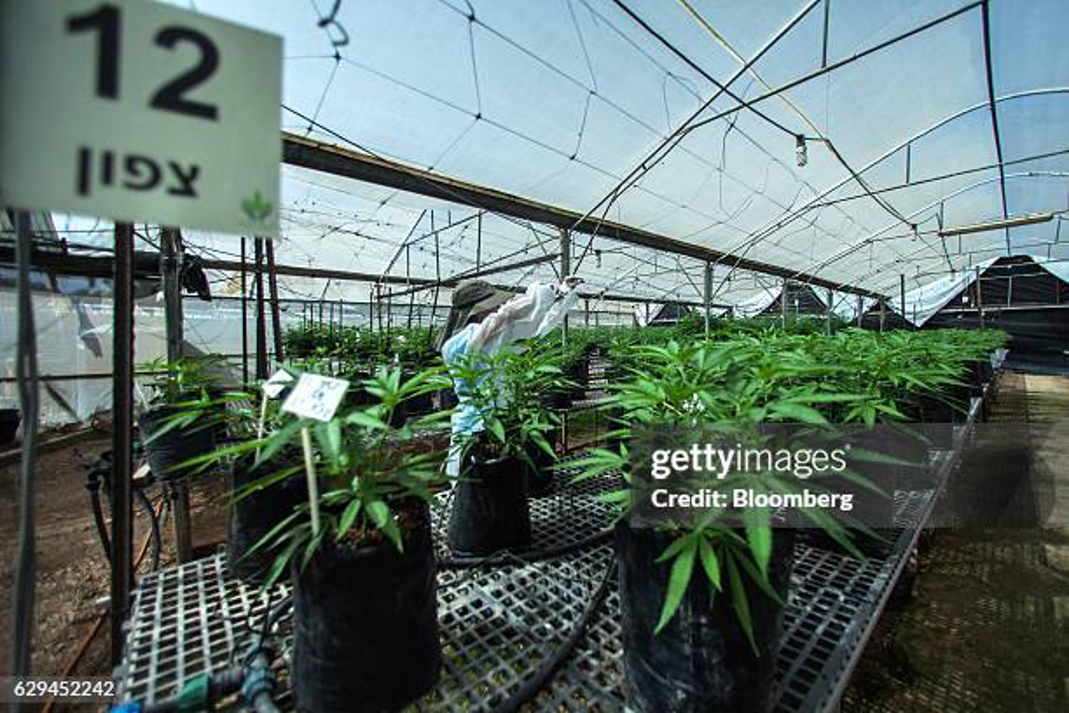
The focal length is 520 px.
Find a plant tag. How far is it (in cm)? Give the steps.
Pixel: (315, 397)
Edges: (282, 408), (348, 387)
Size in pixels = sqrt((348 - 282)^2 + (408 - 387)^2) = 69 px
True size: about 11.6 cm
Depth = focal length * true size / size in pixels = 520 * 11.6 / 69 = 87.4 cm
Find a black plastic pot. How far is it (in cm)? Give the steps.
Pixel: (257, 519)
Edges: (240, 577), (266, 472)
Size in pixels = sqrt((266 - 240)^2 + (577 - 472)^2) = 108 px
True size: about 26.8 cm
Depth = focal length * true size / size in pixels = 520 * 26.8 / 108 = 129.0 cm
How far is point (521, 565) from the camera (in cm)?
134.1
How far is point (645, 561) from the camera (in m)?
0.915
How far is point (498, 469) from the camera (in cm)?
140.7
